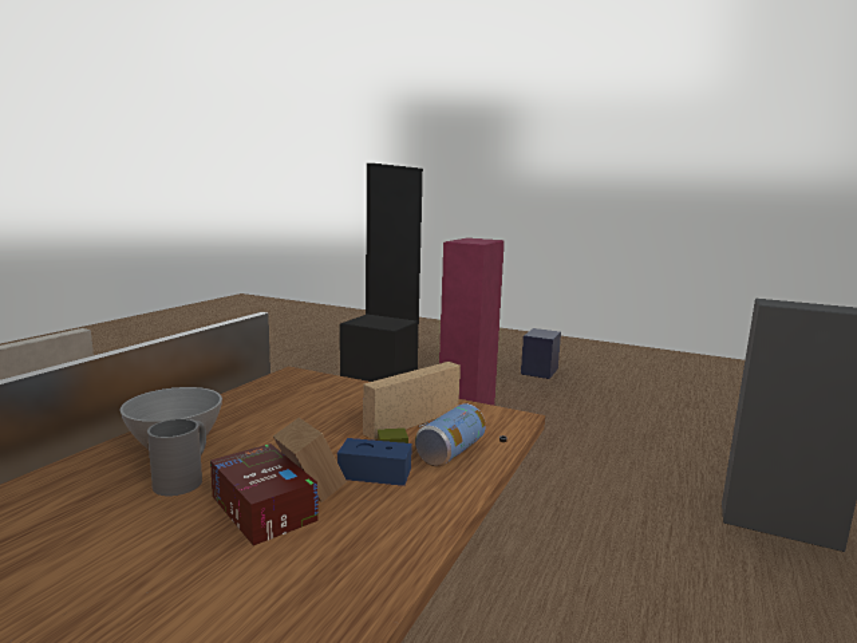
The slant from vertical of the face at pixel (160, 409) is 25 degrees.
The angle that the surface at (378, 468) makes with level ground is 90 degrees.
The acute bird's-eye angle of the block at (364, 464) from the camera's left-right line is 8 degrees.
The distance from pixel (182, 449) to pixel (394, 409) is 34.7 cm.
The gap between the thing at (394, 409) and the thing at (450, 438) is 6.9 cm.
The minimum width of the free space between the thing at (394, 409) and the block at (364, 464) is 8.5 cm.
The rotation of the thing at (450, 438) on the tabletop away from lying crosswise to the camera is 57 degrees.
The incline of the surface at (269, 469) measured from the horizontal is 0 degrees.
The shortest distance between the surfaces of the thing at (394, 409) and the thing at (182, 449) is 25.2 cm.
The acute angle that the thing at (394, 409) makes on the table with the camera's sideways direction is 44 degrees.
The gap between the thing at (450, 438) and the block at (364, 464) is 2.3 cm.
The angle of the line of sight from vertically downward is 77 degrees.
